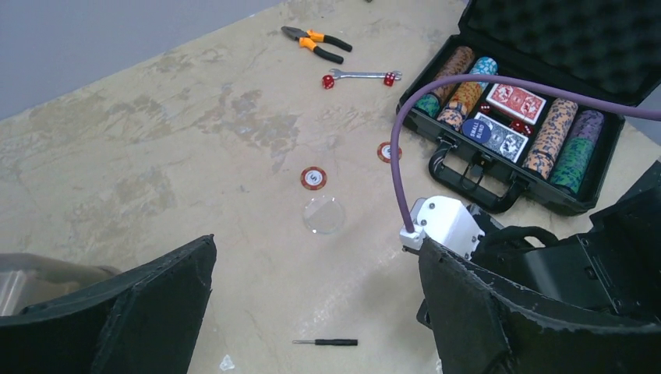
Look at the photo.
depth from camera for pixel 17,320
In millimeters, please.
61 millimeters, roughly.
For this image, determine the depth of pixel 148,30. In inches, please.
That's 22.5 inches.
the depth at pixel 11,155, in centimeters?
Its depth is about 50.1 centimeters.
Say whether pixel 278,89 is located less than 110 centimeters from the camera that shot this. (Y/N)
Y
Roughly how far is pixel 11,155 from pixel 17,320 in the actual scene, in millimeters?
I'd say 622 millimeters.
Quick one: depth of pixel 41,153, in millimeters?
About 506 millimeters from the camera.
